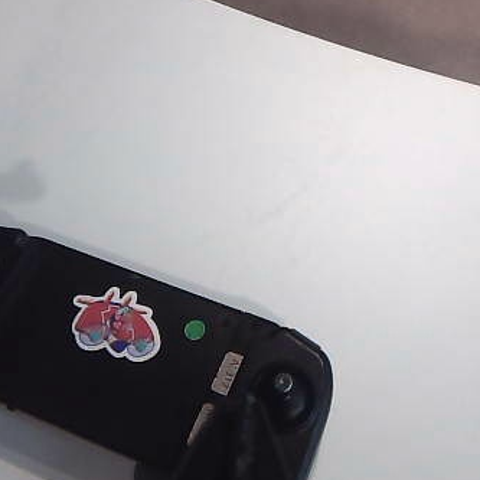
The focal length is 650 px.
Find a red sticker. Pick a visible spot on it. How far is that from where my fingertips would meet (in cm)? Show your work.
Where the fingertips would meet: pixel (242, 430), depth ≈ 9.6 cm
Red sticker: pixel (116, 323), depth ≈ 32.6 cm
Ahead = object depth - fingertip depth = 32.6 - 9.6 = 23.0 cm
Right of the fingertips ≈ -8.4 cm
Down from the fingertips ≈ 3.6 cm
Distance = √(ahead² + right² + down²) = √(23.0² + (-8.4)² + 3.6²) = 24.7 cm
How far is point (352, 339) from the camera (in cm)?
34.4
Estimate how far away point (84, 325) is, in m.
0.326
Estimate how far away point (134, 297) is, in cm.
33.3
